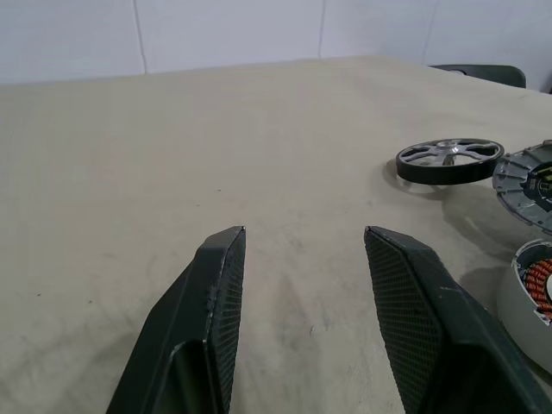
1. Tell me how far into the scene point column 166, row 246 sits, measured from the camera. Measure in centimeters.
Roughly 21.8 cm.
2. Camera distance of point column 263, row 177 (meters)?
Approximately 0.294 m.
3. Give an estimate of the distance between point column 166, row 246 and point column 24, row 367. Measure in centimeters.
My estimate is 9.3 cm.
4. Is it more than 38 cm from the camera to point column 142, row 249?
no
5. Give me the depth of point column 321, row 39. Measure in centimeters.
78.4 cm, roughly.
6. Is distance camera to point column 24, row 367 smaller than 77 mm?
no
